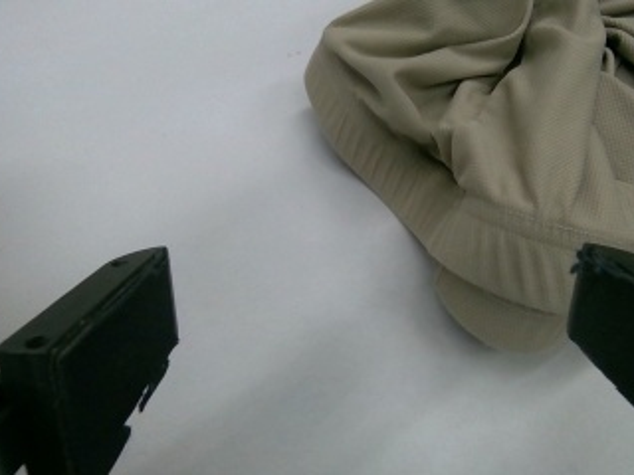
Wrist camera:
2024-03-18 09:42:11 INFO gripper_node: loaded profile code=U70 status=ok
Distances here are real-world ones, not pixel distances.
Checking: how far is the point at (12, 331) from the point at (314, 24)?
=> 23.0cm
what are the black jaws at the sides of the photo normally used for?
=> they're used for gripping and picking things up.
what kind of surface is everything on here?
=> a plain, whitish flat surface
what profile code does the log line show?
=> U70
Judging by depth only, is the point at (12, 331) nearer to the viewer than the cloth @ (524, 167)? (Y/N)
=> N
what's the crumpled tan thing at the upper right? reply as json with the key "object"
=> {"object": "fabric item with a gathered band"}
Determine the additional camera distance of the point at (149, 139) over the point at (397, 268).
=> 3.9cm
What is the direct line distance between the point at (579, 430) and the cloth @ (524, 167)?
=> 8.9cm
